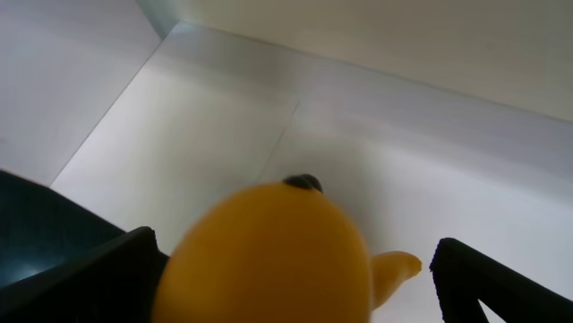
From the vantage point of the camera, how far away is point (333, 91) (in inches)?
9.27

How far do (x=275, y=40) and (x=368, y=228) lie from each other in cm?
18.0

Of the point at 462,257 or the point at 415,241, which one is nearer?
the point at 462,257

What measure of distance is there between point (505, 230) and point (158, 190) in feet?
0.771

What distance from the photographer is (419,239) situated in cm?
18.0

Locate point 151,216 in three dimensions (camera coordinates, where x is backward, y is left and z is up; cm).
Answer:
(-21.2, 9.4, -4.0)

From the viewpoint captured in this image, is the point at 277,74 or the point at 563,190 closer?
the point at 563,190

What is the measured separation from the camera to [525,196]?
0.180 metres

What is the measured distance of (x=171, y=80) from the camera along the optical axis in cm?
26.7

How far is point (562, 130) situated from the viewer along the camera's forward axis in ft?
0.636

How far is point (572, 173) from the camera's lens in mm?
182

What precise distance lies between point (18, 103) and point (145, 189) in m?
0.104

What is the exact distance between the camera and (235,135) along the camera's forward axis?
0.232m

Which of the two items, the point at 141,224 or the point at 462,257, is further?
the point at 141,224

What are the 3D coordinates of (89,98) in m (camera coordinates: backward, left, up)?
(-0.245, 0.162, 0.054)

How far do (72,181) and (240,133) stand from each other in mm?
142

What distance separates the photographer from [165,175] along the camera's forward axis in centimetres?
22.5
